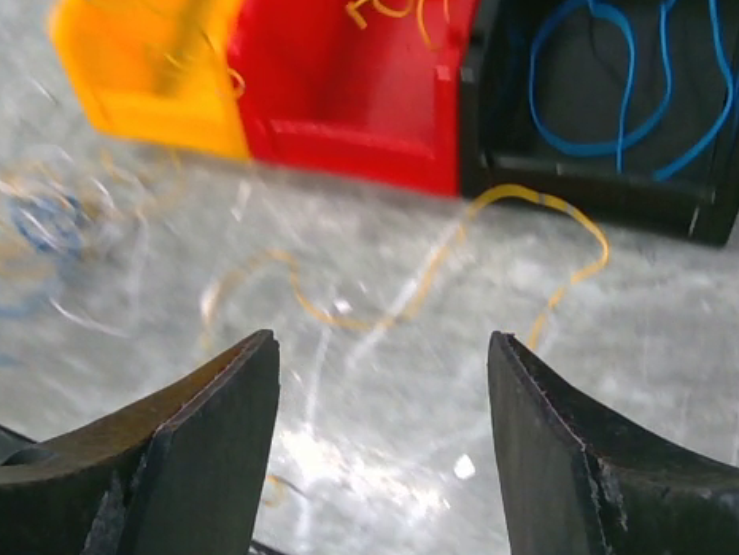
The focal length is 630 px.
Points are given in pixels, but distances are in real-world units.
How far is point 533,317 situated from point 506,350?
0.187 m

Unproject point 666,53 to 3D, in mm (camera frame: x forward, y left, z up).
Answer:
(302, -149, 113)

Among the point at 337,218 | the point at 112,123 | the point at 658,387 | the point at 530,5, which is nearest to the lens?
the point at 658,387

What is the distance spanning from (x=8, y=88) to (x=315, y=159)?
29.4 cm

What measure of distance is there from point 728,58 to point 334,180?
0.699 ft

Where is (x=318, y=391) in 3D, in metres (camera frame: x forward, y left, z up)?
(0.341, 0.027, -0.062)

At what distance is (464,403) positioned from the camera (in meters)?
0.312

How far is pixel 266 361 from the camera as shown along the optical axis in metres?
0.135

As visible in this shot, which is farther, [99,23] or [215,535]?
[99,23]

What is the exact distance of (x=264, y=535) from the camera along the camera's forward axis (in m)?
0.338

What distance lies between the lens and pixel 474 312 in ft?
1.044

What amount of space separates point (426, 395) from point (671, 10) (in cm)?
23.2

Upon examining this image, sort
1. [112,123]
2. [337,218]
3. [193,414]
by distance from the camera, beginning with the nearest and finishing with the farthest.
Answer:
[193,414] → [337,218] → [112,123]

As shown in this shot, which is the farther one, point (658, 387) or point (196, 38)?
point (196, 38)

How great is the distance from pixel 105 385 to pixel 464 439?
0.743 ft

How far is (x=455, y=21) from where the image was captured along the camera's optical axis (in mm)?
265

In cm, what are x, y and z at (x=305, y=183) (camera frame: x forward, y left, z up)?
(36.8, 3.7, 5.5)

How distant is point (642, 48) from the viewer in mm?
307

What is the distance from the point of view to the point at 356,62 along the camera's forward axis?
36.9 cm

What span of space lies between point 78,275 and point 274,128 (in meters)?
0.183

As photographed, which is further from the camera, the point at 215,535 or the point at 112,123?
the point at 112,123

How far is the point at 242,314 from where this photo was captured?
0.368 m

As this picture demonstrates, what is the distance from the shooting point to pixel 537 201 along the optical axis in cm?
28.5
